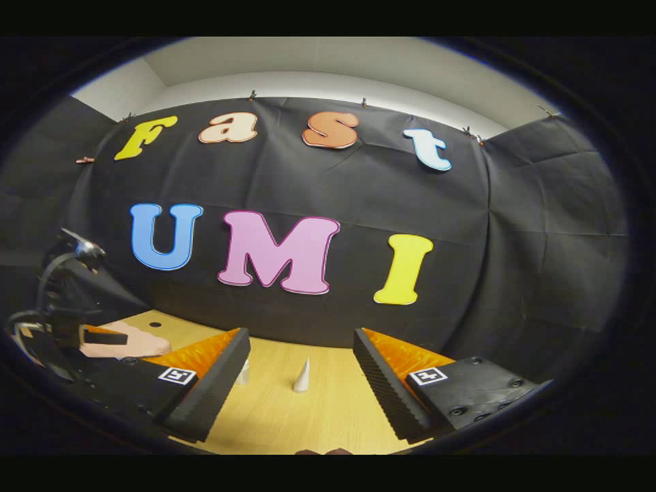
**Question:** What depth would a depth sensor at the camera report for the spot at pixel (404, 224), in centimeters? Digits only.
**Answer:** 65.0

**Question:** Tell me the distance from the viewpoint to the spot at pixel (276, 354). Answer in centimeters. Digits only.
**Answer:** 59.5

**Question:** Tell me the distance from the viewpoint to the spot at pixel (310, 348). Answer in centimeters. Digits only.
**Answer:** 67.1

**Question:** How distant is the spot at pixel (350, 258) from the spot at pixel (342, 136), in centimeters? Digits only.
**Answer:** 49.0

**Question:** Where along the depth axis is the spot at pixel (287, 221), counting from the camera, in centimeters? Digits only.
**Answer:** 62.6

